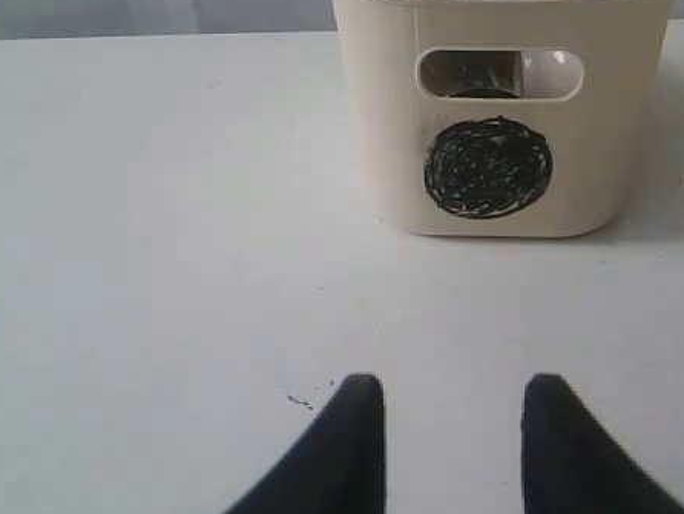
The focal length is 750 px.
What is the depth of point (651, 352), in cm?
35.3
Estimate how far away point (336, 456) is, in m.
0.090
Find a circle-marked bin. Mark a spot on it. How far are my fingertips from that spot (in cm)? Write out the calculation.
Where the fingertips would meet: at (454, 428), depth ≈ 12.0 cm
Circle-marked bin: at (536, 164), depth ≈ 37.7 cm
Forward = object depth - fingertip depth = 37.7 - 12.0 = 25.7 cm
Right of the fingertips ≈ 4.5 cm
Down from the fingertips ≈ -6.3 cm
Distance = sqrt(forward^2 + right^2 + down^2) = sqrt(25.7^2 + 4.5^2 + (-6.3)^2) = 26.8 cm
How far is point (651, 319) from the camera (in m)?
0.371
